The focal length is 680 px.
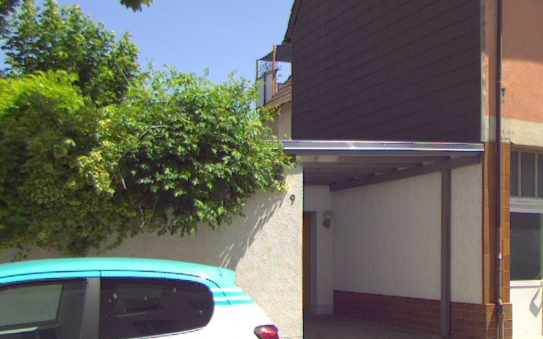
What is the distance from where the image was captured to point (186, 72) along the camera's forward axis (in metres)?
8.82

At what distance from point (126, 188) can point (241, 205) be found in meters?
1.57

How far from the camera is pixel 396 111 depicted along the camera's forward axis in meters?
12.5

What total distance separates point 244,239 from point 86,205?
2.03m

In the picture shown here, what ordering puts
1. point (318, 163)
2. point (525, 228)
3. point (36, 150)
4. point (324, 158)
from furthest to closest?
point (525, 228) → point (318, 163) → point (324, 158) → point (36, 150)

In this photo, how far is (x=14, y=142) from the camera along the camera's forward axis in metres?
7.95

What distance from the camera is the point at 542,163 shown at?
11386mm

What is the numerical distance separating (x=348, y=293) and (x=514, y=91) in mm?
5419

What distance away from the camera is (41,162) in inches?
297

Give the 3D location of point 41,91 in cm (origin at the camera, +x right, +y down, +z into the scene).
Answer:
(-283, -90, 920)

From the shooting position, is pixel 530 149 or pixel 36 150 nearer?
pixel 36 150

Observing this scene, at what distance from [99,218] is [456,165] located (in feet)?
19.0

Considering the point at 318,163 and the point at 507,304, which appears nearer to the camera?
the point at 507,304

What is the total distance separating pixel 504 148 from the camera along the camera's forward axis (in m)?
10.8

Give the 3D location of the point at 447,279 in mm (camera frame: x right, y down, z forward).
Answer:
(2931, 1741, 10951)

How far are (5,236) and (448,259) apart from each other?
262 inches

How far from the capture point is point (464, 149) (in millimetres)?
10599

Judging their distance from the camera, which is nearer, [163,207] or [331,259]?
[163,207]

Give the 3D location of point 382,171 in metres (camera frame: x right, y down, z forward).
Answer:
(2.11, 0.04, 12.85)

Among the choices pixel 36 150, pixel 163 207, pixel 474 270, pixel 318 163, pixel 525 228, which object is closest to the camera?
pixel 36 150

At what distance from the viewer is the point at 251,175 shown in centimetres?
832

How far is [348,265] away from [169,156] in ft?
22.6

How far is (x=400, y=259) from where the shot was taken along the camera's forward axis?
484 inches
